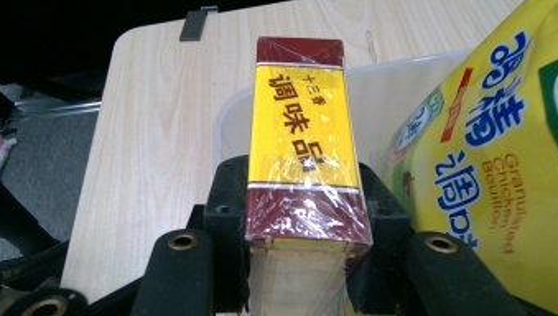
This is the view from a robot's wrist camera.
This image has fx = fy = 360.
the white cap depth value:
no white cap visible
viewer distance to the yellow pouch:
11 cm
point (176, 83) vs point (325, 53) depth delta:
22 cm
